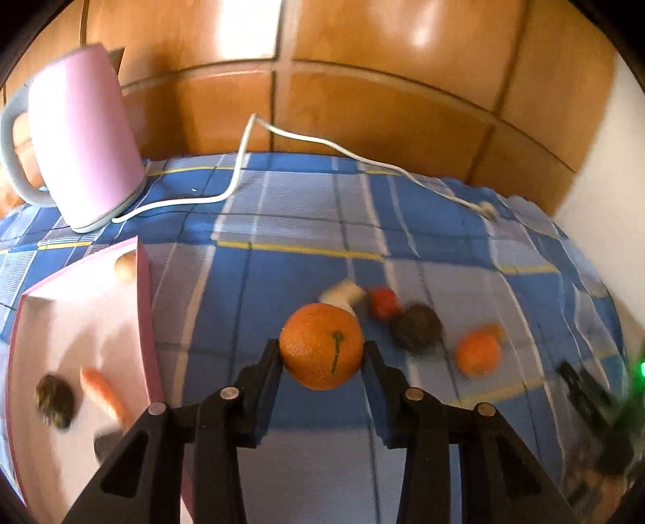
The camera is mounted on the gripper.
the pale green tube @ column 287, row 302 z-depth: Can't see any pale green tube
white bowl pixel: Not found
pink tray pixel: column 143, row 306
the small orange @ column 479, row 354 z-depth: 15.8 cm
